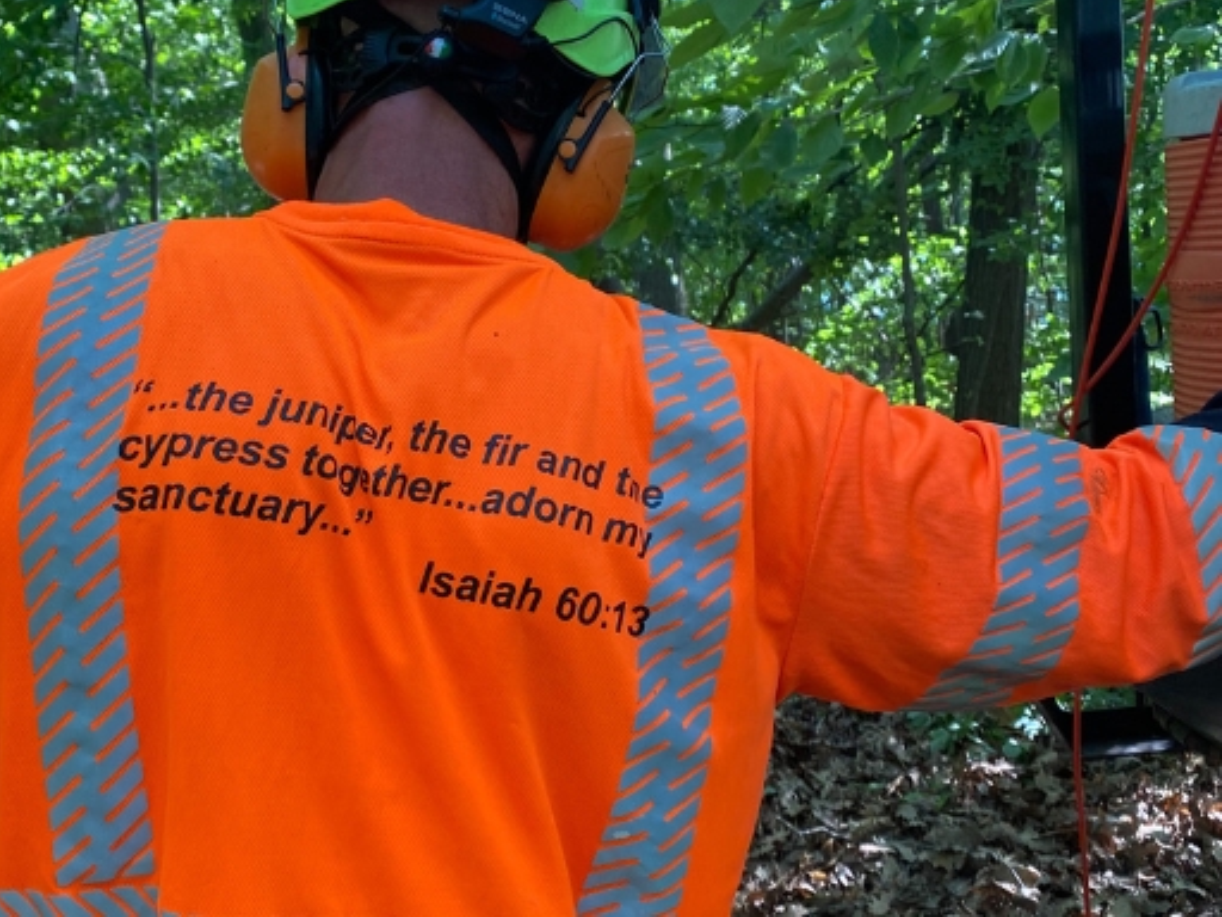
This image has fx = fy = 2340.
Query: Verify: point (504, 538) has smaller depth from the camera than point (535, 63). Answer in JSON.
Result: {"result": true}
Query: What's the depth to the reflective stripe on shirt at pixel (87, 559)? I need it in metres. Answer in JSON.
Result: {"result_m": 1.32}
Query: Let me know the depth of point (662, 488). I need it in metres. Answer in JSON.
Result: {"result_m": 1.34}
Query: How far is it from point (535, 63) over to the reflective stripe on shirt at pixel (87, 559)? I need it in metres. Answer in JSON.
Result: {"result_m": 0.44}
